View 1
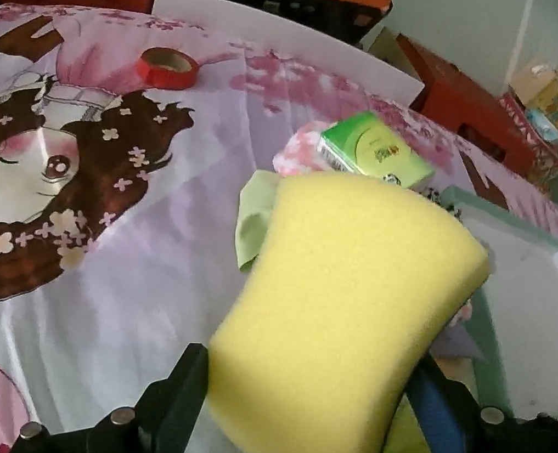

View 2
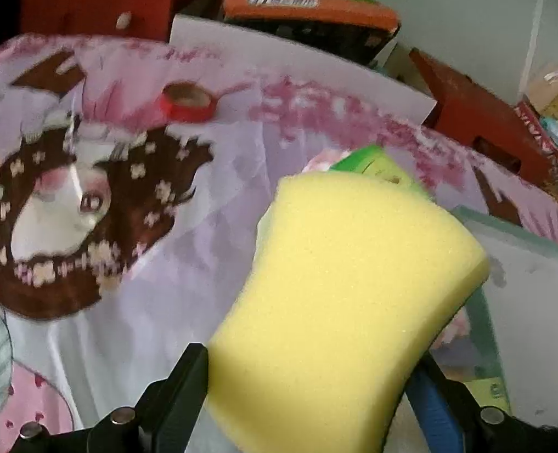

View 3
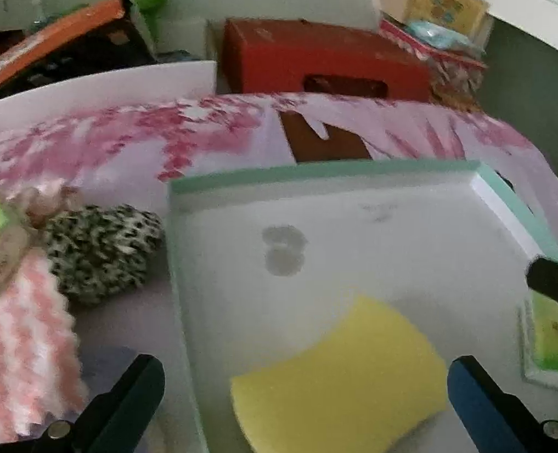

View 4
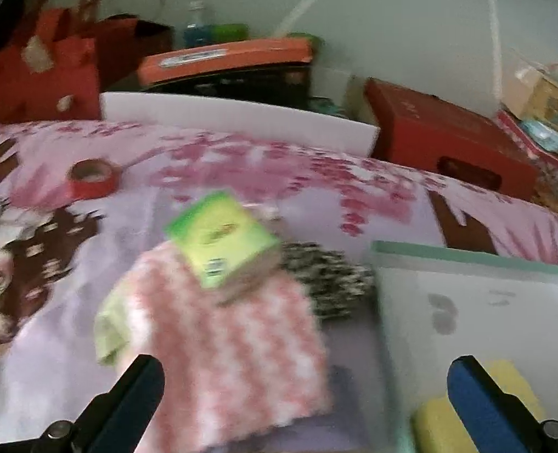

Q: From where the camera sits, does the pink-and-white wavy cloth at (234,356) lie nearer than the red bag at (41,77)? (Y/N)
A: Y
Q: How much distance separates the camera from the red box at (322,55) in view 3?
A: 45.4cm
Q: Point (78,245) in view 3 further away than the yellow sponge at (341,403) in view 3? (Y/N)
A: Y
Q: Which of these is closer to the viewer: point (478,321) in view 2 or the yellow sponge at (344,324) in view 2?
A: the yellow sponge at (344,324) in view 2
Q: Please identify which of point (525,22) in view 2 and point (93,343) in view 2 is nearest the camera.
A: point (93,343) in view 2
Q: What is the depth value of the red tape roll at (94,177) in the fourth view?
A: 31.8cm
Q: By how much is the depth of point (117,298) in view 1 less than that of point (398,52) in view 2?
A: 50.6cm
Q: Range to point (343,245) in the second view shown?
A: 9.0cm
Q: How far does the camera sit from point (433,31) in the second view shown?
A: 62.0cm
